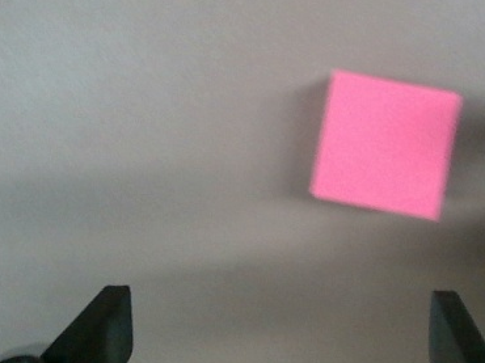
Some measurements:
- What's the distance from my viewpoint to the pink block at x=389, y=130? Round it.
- ~9in
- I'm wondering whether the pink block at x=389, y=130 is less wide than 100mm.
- Yes
